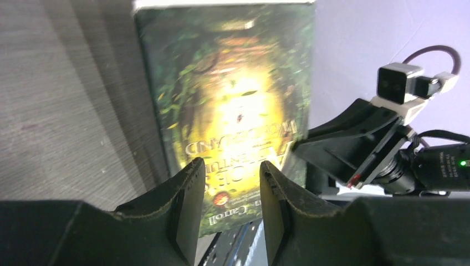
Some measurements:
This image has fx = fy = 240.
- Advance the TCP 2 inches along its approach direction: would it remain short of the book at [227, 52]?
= Yes
